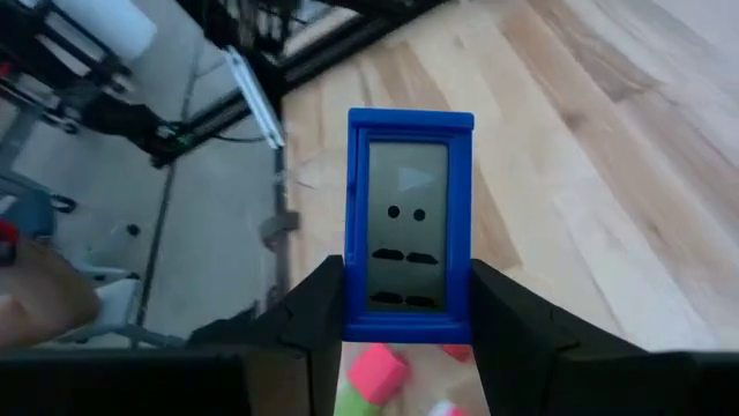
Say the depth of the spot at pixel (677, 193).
28.0 centimeters
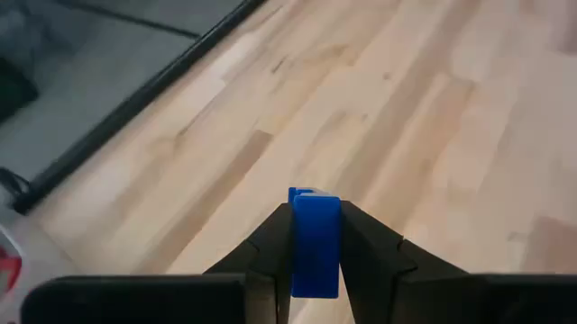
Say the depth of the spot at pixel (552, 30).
38.4 centimeters
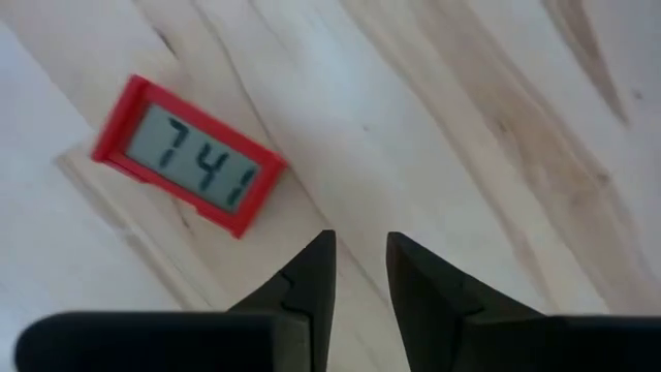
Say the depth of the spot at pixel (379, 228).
13.9 centimeters
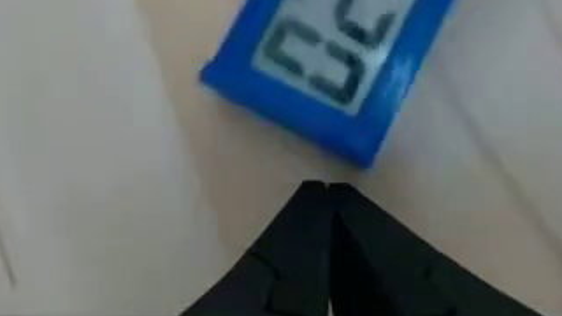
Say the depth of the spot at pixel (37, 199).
11.6 centimeters
